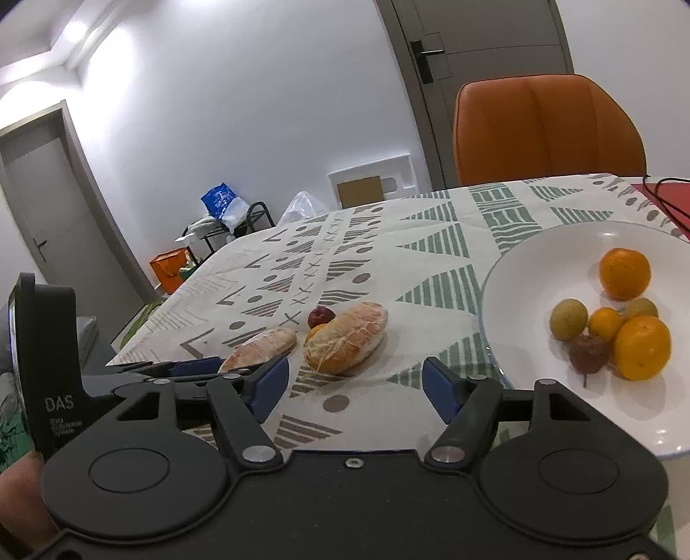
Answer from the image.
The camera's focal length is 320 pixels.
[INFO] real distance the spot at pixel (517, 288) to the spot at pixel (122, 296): 2.9 metres
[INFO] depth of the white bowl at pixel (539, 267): 0.2 metres
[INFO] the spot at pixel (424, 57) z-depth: 1.2 metres
